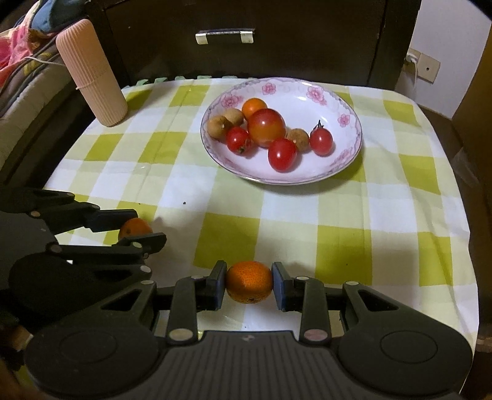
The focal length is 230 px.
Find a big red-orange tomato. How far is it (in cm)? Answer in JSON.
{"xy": [266, 127], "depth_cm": 22.7}
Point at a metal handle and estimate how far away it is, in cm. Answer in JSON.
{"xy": [225, 35], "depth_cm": 26.2}
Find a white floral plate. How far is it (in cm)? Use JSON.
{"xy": [316, 166], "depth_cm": 23.4}
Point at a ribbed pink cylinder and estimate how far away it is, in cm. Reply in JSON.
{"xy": [92, 74], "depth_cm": 22.0}
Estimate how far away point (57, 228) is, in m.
0.126
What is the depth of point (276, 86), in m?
0.283
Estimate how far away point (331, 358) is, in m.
0.046
